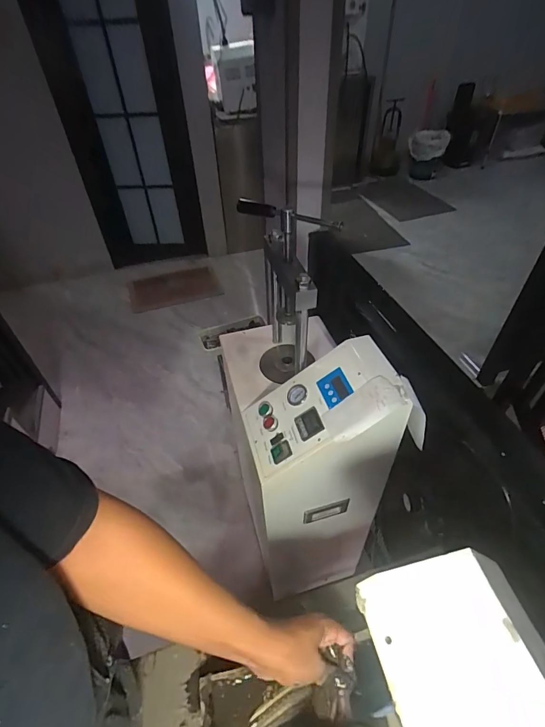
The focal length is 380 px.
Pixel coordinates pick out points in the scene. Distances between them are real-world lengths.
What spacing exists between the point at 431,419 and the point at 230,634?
46.0cm

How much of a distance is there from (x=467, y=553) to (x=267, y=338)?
68.8 centimetres

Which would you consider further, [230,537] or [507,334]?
[507,334]

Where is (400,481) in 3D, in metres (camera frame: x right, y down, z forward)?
(0.260, 0.240, 0.774)

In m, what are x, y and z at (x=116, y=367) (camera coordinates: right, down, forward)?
(-0.785, 0.020, 1.912)

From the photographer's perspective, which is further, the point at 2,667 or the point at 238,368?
the point at 238,368

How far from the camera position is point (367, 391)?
2.180 feet

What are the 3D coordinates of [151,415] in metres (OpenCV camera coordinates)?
(-0.547, 0.235, 1.715)

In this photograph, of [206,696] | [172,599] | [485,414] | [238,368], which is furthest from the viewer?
[238,368]

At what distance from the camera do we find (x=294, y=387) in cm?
76.5

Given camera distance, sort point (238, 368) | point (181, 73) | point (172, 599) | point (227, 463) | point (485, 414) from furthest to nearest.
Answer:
point (181, 73) > point (227, 463) > point (238, 368) > point (485, 414) > point (172, 599)

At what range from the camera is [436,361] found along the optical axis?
0.72 m

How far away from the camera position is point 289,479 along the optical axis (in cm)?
71.0

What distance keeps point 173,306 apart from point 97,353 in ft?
1.58

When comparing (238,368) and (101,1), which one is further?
(101,1)

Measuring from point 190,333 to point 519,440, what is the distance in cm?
174.6

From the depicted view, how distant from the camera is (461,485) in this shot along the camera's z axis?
672 millimetres

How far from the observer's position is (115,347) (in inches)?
80.40

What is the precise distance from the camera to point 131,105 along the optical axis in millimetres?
1999

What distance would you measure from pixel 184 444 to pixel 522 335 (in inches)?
60.93

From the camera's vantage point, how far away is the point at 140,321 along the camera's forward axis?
2.15 metres

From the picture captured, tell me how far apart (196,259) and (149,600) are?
2171mm

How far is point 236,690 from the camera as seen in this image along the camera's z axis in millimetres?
520
